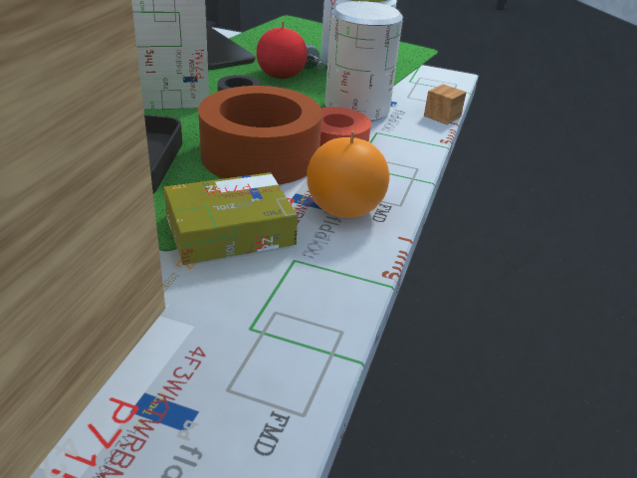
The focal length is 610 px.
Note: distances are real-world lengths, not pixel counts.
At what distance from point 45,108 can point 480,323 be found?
129.9cm

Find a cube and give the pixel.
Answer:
(444, 104)

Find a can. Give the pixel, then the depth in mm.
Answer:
(362, 57), 623 mm

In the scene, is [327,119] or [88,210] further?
[327,119]

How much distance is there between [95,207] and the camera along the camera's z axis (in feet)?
1.008

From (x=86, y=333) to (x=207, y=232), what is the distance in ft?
0.438

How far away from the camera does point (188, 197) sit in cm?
47.0

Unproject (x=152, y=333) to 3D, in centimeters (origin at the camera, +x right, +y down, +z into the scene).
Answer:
(-10.7, 6.1, 39.4)

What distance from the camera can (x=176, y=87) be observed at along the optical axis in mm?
652

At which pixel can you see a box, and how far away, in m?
(229, 217), 0.452 m

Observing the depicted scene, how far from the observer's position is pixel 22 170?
252 mm

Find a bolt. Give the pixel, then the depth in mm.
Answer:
(314,59), 765 mm

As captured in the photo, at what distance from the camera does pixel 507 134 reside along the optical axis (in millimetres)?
2278

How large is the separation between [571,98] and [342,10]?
2.288 m

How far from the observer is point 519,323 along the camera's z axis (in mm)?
1440

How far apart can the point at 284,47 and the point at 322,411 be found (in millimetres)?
489

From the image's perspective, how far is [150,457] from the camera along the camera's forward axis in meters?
0.321

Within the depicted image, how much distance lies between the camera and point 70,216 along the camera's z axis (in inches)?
11.40

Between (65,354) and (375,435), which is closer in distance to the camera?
(65,354)

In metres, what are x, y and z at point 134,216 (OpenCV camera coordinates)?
(-0.104, -0.013, 0.347)

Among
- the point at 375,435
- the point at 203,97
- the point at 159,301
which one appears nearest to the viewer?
the point at 159,301
